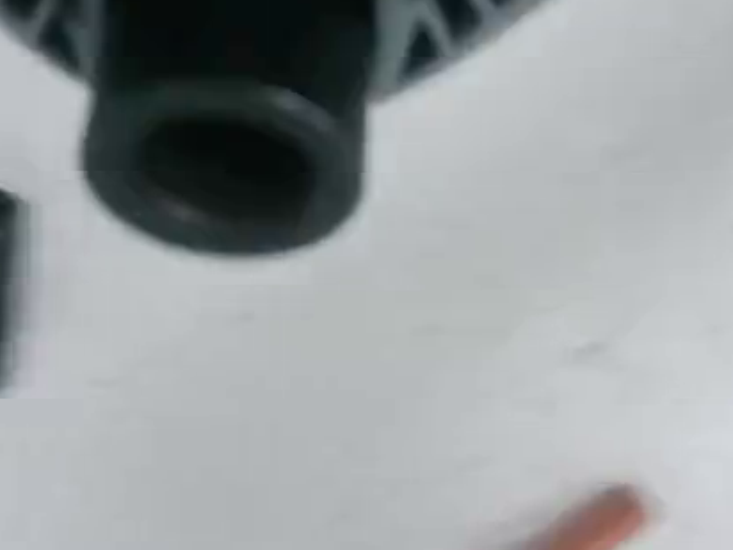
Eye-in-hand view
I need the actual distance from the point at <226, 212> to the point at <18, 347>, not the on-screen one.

26.6 cm

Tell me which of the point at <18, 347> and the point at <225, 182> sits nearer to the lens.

The point at <225, 182>

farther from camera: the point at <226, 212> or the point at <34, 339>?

The point at <34, 339>

